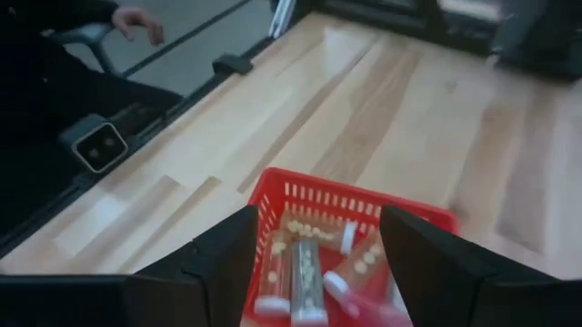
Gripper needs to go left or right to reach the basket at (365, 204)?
Right
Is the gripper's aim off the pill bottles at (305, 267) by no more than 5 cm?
No
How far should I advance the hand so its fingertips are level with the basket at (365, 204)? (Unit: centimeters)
11.9 cm
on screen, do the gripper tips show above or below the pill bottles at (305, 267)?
Above
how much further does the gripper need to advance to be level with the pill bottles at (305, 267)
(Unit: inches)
3.9 in
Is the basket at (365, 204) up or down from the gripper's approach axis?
Down
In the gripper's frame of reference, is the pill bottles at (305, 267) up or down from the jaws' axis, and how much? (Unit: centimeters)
10.5 cm down
